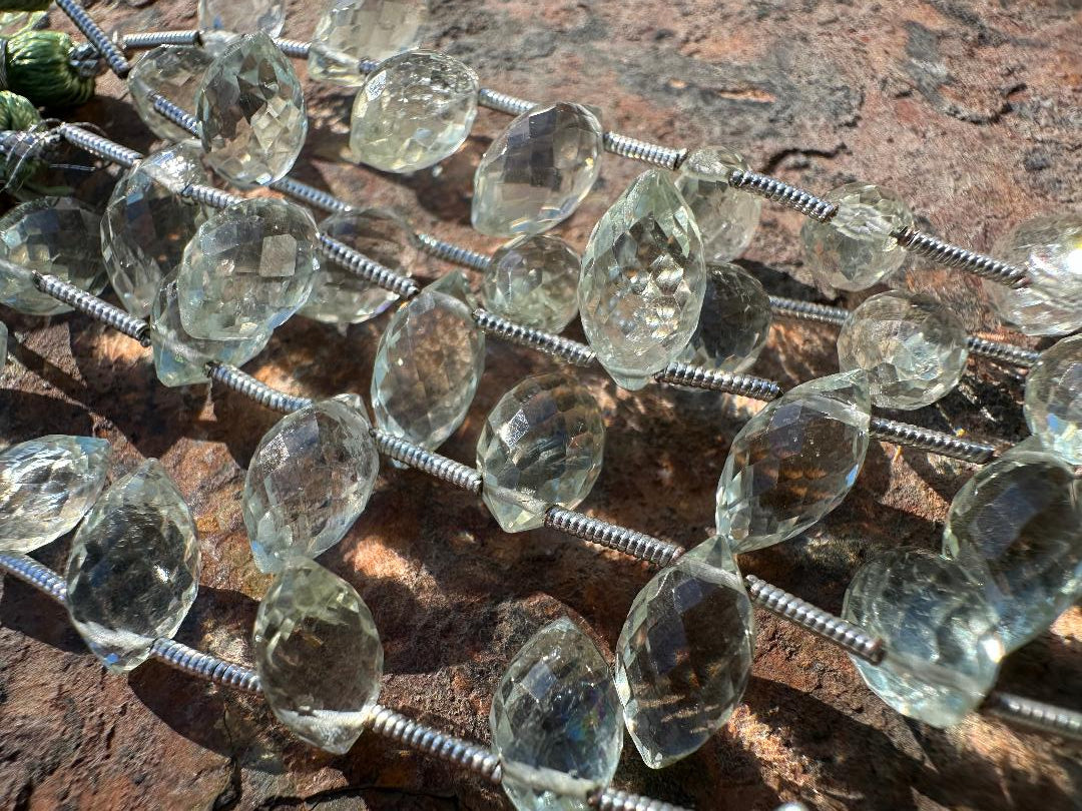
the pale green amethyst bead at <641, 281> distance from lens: 8cm.
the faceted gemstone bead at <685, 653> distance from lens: 7cm.
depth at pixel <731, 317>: 9cm.
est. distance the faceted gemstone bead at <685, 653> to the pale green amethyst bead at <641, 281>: 2cm.
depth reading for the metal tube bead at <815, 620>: 8cm.
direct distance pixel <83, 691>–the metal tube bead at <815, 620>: 4cm.
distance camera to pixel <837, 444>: 8cm.
